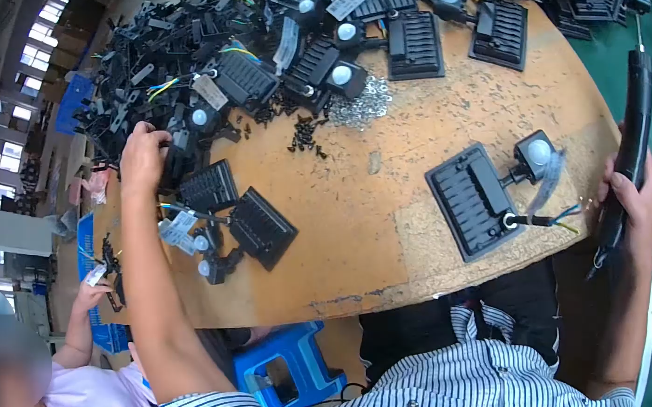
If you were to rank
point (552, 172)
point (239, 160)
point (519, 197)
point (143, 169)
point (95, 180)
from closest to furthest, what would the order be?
point (552, 172), point (519, 197), point (143, 169), point (239, 160), point (95, 180)

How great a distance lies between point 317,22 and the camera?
35.9 cm

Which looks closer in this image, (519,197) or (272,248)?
(519,197)

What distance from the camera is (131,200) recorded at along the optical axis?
0.295 m

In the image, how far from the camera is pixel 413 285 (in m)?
0.301

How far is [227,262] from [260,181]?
0.422 ft

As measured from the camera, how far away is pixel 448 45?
1.001ft

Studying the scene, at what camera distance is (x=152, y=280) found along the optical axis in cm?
26.8

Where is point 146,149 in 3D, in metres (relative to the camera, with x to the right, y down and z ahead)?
(-0.240, -0.069, 0.325)

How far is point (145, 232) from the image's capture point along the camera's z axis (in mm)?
287

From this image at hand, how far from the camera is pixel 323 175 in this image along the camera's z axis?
36.8cm

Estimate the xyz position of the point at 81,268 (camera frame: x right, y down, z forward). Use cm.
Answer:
(-118.9, 35.4, 100.3)

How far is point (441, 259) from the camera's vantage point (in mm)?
291

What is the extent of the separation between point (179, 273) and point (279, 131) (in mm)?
323

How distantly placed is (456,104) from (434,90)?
3.4 centimetres

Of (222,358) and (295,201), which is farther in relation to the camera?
(222,358)

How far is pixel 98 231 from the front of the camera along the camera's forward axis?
71.5 cm

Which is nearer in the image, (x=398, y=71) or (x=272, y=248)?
(x=398, y=71)

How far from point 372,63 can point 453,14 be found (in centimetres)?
13.3

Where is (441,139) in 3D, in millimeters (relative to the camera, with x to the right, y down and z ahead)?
(134, -71, 305)

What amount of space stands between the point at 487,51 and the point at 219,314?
1.744ft

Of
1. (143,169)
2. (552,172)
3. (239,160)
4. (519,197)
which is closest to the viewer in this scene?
(552,172)

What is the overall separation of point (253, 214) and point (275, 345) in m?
0.681
